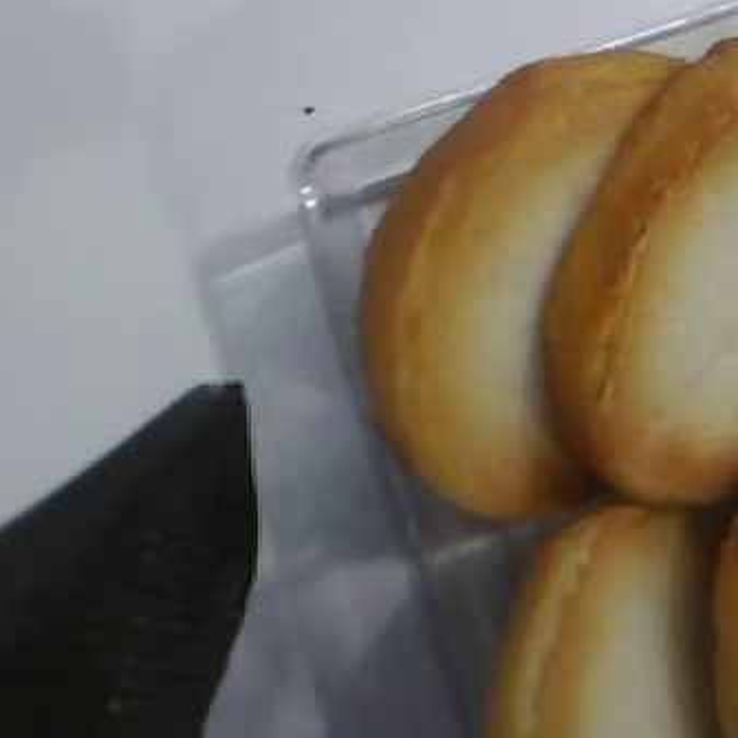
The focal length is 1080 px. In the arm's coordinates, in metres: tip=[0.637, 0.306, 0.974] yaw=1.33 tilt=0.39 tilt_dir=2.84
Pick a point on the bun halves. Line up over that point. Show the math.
Bun halves: pixel (646, 287)
Going straight down, the gripper lands at: (484, 411)
Gap right in the image ~ 0.028 m
Gap up in the image ~ 0.022 m
Image right, in the arm's axes = (cos(yaw), sin(yaw)) = (cos(1.33), sin(1.33)) = (0.238, 0.971)
Image up, in the arm's axes = (-sin(yaw), cos(yaw)) = (-0.971, 0.238)
Move = gap right * image right + gap up * image up = 0.028 * (0.238, 0.971) + 0.022 * (-0.971, 0.238) = (-0.015, 0.032) m
New position = tip + move = (0.637, 0.306) + (-0.015, 0.032) = (0.622, 0.338) m
Distance to move = sqrt((-0.015)**2 + 0.032**2) = 0.035 m
Lined up before moving (within 0.02 m)? 0.035 >= 0.02, so no
